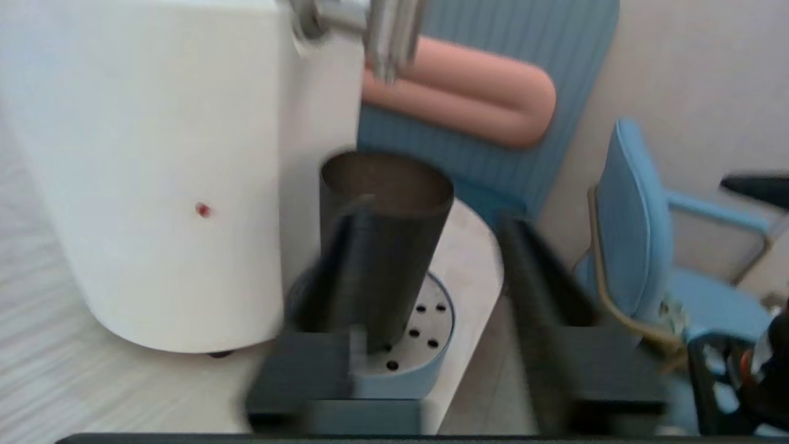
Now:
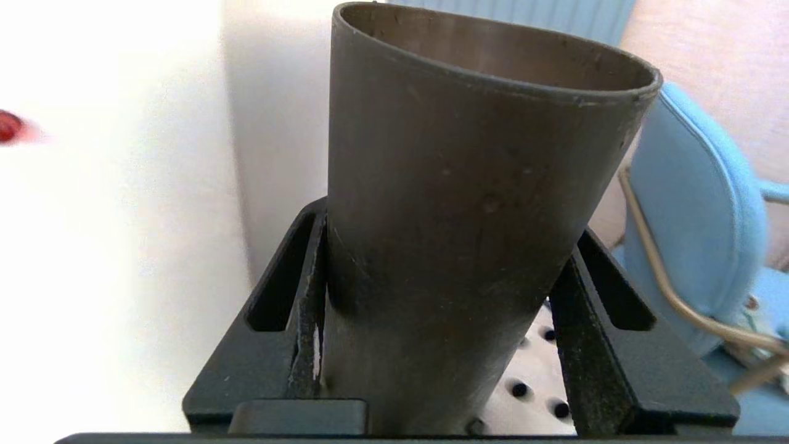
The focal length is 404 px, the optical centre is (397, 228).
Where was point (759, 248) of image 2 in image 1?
[663, 257]
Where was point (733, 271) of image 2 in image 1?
[646, 279]
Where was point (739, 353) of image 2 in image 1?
[655, 345]
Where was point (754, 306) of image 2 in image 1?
[666, 307]
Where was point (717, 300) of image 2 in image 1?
[636, 302]
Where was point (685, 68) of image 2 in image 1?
[651, 98]
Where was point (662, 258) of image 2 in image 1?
[605, 265]
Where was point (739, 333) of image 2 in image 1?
[652, 328]
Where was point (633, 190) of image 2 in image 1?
[595, 205]
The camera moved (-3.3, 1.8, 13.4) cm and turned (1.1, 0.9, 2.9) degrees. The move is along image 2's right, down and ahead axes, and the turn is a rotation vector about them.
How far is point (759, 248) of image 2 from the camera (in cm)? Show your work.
Match in image 1: (663, 257)
Lens distortion: small
With the camera's turn undone = (663, 257) rotated by (-1.1, -0.9, -2.9) degrees = (656, 251)
Parallax in x = 656 - 759 = -103 px
Pixels from centre = 656 - 397 = 259 px
Depth = (focal length * move right - pixels from centre * move ahead) / parallax = (404 * (-3.3) - 259 * 13.4) / (-103) = (-1333.2 - 3470.6) / (-103) = -4803.8 / (-103) = 46.6 cm
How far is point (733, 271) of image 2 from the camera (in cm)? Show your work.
Match in image 1: (646, 279)
Lens distortion: small
With the camera's turn undone = (646, 279) rotated by (-1.1, -0.9, -2.9) degrees = (640, 274)
Parallax in x = 640 - 733 = -93 px
Pixels from centre = 640 - 397 = 243 px
Depth = (focal length * move right - pixels from centre * move ahead) / parallax = (404 * (-3.3) - 243 * 13.4) / (-93) = (-1333.2 - 3256.2) / (-93) = -4589.4 / (-93) = 49.3 cm
